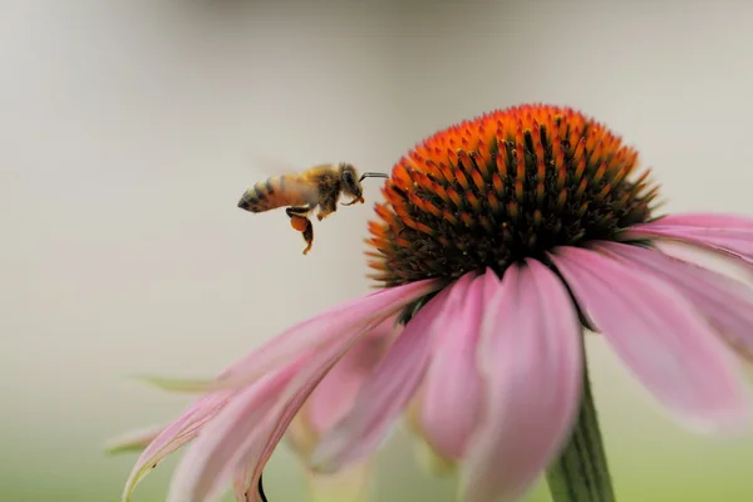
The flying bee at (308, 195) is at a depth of 4.6 inches.
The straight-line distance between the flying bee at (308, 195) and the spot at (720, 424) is 2.2 inches.
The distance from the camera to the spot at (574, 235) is 4.0 inches.
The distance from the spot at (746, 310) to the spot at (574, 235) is 0.8 inches.
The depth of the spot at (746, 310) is 3.3 inches.
